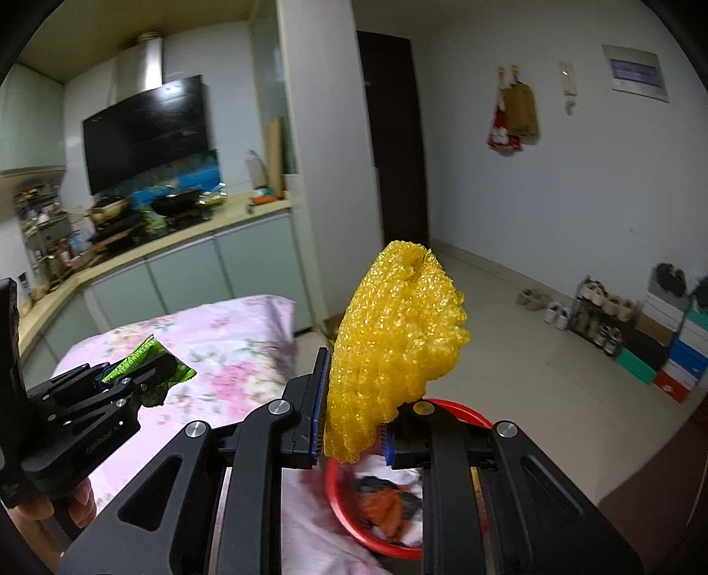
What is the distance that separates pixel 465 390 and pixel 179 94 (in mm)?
2186

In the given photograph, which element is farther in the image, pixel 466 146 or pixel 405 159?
pixel 405 159

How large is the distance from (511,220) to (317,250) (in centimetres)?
142.2

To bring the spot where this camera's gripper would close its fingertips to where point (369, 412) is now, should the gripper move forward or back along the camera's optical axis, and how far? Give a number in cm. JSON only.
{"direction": "back", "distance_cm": 6.0}

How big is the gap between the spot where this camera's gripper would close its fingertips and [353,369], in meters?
0.058

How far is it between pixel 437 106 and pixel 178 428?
2420mm

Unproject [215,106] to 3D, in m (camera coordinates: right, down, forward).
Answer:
(-0.854, -1.148, 1.256)

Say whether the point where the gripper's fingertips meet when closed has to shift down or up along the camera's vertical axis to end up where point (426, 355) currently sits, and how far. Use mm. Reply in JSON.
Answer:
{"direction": "up", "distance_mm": 21}

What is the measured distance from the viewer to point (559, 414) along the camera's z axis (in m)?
0.813

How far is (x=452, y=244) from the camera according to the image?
7.527ft

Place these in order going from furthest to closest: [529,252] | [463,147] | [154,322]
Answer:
1. [463,147]
2. [529,252]
3. [154,322]

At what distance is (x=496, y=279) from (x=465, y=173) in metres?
0.856

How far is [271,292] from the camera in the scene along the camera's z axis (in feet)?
4.476

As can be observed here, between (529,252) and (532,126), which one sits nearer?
(532,126)

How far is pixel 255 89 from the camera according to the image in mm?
1319

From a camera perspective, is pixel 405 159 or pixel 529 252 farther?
pixel 405 159

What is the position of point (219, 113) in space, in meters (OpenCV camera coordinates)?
(-0.829, -1.110, 1.287)

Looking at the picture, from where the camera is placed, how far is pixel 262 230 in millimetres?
1217

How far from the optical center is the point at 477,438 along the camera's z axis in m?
0.065

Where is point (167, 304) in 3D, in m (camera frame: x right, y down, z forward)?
(-0.903, 0.069, 1.114)

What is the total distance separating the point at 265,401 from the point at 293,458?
0.998ft

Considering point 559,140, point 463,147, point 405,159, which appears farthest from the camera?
point 405,159

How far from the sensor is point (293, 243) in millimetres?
1313

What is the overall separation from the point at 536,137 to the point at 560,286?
38.60 inches

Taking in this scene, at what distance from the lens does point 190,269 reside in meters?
1.115

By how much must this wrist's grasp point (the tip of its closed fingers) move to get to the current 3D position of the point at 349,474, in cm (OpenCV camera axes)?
(-0.4, 18.6, 14.7)

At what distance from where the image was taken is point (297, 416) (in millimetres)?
74
